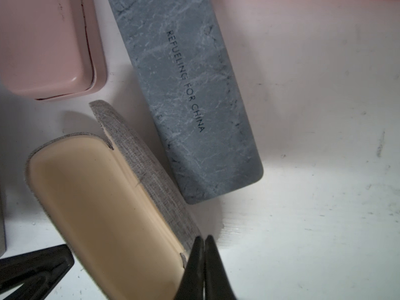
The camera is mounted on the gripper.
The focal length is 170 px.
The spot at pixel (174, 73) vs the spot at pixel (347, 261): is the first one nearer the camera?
Yes
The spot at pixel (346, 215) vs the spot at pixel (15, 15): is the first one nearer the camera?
No
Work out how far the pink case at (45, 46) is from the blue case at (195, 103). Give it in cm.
11.7 cm
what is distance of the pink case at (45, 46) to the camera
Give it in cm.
12.3 cm
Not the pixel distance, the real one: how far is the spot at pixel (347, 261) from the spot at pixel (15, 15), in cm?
33.8 cm
